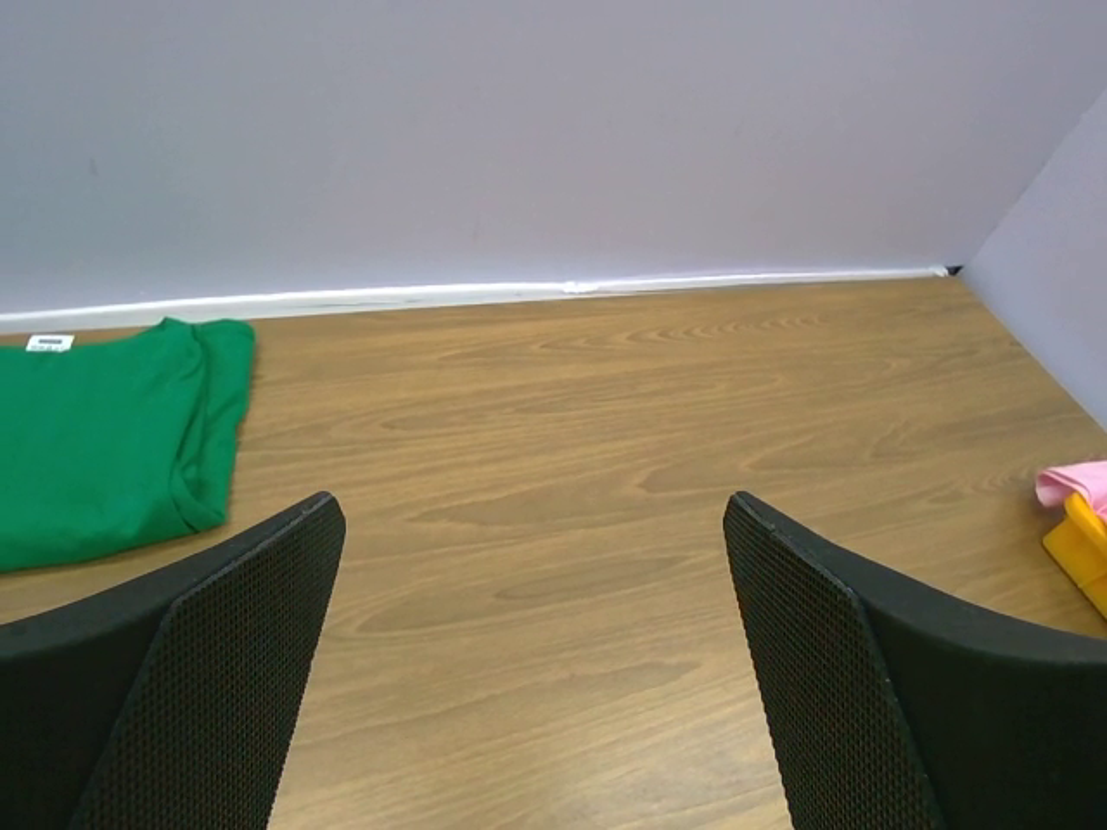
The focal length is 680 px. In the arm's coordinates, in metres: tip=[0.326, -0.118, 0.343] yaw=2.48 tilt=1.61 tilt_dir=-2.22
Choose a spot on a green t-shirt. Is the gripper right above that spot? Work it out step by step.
Green t-shirt: pixel (116, 427)
Spot straight below the gripper: (448, 828)
Offset right in the image ≈ -0.262 m
Offset up in the image ≈ 0.231 m
Image right, in the arm's axes = (cos(yaw), sin(yaw)) = (cos(2.48), sin(2.48)) = (-0.789, 0.614)
Image up, in the arm's axes = (-sin(yaw), cos(yaw)) = (-0.614, -0.789)
Move = offset right × image right + offset up × image up = -0.262 × (-0.789, 0.614) + 0.231 × (-0.614, -0.789) = (0.065, -0.343) m
Goal = tip + move = (0.326, -0.118) + (0.065, -0.343) = (0.391, -0.461) m
Length of the move = √(0.065² + (-0.343)²) = 0.349 m
Lined up (within 0.02 m)? 0.349 ≥ 0.02, so no
